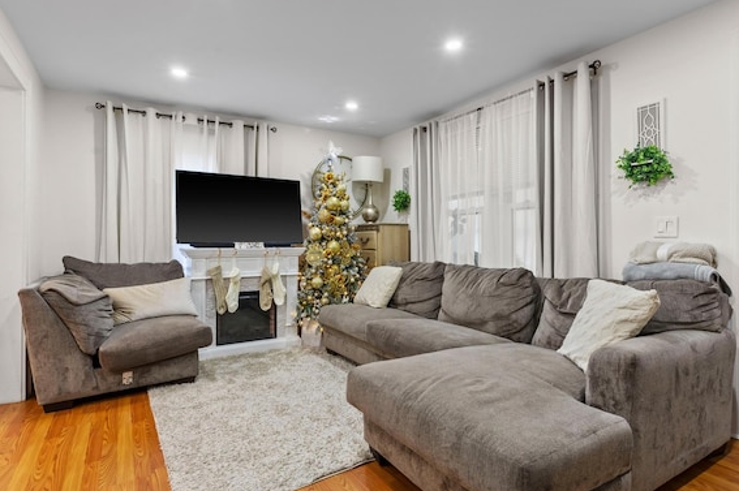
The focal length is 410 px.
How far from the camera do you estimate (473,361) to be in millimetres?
2044

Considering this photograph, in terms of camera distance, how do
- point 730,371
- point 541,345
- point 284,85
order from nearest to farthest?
1. point 730,371
2. point 541,345
3. point 284,85

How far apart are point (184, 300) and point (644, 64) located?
12.8 ft

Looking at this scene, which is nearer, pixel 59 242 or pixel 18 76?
pixel 18 76

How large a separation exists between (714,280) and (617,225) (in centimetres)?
77

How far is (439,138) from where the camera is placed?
4400 millimetres

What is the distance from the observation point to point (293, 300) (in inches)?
177

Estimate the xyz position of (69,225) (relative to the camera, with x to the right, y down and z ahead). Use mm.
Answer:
(-2763, -182, 3845)

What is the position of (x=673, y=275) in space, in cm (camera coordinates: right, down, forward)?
(172, 17, 232)

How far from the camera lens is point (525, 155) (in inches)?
137

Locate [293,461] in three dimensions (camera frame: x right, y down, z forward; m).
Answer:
(-0.38, 1.08, 2.09)

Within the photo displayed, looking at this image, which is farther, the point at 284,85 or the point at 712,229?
the point at 284,85

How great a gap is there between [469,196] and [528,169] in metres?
0.70

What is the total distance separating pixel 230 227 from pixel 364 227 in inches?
61.6

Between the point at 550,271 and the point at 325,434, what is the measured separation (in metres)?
2.08

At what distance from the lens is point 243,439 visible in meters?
2.32

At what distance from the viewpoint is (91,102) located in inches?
154

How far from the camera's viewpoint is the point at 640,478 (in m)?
1.62

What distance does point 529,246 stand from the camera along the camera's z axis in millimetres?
3479

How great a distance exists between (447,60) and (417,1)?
0.85 meters

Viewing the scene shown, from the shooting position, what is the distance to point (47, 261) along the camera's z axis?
12.4 ft

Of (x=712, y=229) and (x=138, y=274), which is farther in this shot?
(x=138, y=274)

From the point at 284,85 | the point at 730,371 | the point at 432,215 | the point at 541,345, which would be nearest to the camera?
the point at 730,371
